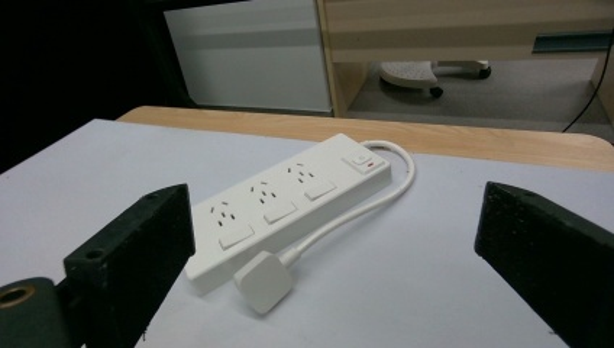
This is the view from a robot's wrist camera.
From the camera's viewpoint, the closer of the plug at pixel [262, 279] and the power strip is the plug.
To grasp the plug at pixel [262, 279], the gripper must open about 42mm.
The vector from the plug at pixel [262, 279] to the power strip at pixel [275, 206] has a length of 79mm.
